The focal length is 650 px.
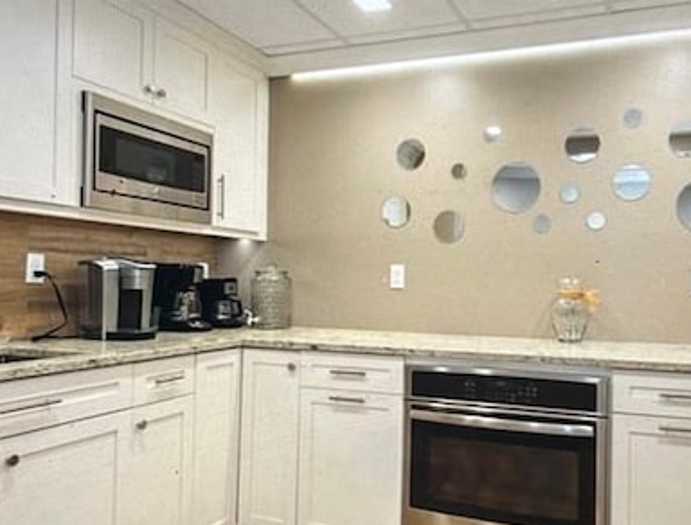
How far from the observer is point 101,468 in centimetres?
217

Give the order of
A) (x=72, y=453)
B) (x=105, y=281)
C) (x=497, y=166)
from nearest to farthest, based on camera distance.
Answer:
(x=72, y=453)
(x=105, y=281)
(x=497, y=166)

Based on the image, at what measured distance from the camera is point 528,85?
310cm

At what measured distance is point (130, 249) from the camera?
10.5ft

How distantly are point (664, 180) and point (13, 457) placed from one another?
2.68 m

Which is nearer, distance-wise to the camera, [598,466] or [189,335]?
[598,466]

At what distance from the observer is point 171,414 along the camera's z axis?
2498mm

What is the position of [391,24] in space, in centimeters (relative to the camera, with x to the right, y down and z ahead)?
(21, -103, 295)

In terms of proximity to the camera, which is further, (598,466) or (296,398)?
(296,398)

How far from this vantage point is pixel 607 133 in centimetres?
292

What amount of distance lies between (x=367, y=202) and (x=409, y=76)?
66 centimetres

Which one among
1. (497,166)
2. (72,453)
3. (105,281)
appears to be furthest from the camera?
(497,166)

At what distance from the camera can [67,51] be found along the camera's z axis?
2483 millimetres

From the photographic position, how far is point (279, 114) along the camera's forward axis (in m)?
3.67

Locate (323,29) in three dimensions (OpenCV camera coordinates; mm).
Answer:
(-90, -1039, 3061)

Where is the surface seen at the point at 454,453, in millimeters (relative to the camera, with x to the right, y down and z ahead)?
(431, 759, 2484)

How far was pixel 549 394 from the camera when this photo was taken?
91.7 inches

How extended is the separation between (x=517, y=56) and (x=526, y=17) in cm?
35

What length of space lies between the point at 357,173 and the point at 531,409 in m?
1.63

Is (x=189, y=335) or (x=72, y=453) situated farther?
(x=189, y=335)

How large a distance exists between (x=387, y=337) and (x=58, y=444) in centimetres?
150

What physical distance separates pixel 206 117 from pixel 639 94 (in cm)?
198

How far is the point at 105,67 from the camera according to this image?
8.64 feet
